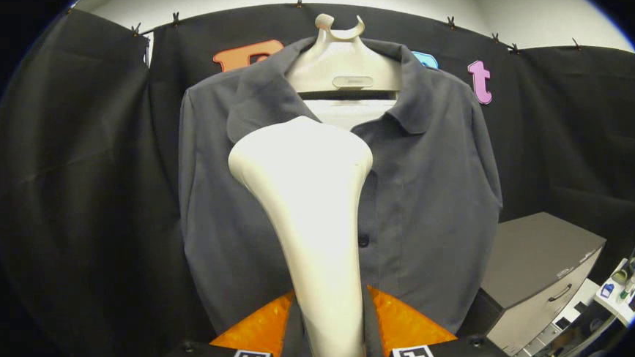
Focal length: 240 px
nearer to lens (the dark grey button-front collared shirt at (428,198) / the garment steamer at (315,213)): the garment steamer
the point at (344,53) camera range: 27 cm
larger camera distance the point at (250,272) or the point at (161,113): the point at (161,113)
far object the point at (251,330) vs the point at (442,86): the point at (442,86)
measured depth of the point at (418,204): 30 cm
sensor-to-point at (478,175) distance: 32 cm
